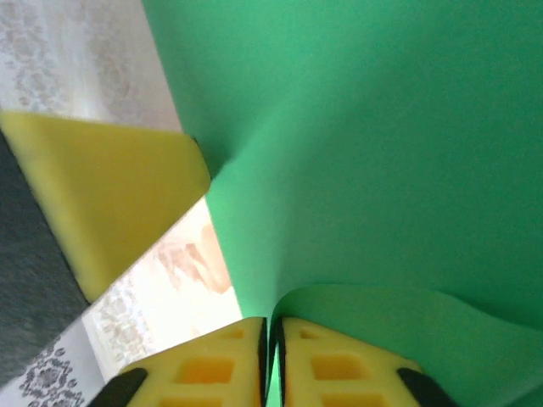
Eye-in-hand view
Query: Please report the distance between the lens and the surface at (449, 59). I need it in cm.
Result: 4.6 centimeters.
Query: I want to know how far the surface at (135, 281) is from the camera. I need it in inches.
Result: 8.2 inches.
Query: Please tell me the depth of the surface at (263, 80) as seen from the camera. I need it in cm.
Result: 7.4 centimeters.
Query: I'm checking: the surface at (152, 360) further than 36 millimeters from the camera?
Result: Yes.
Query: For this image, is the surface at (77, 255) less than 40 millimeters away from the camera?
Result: No.
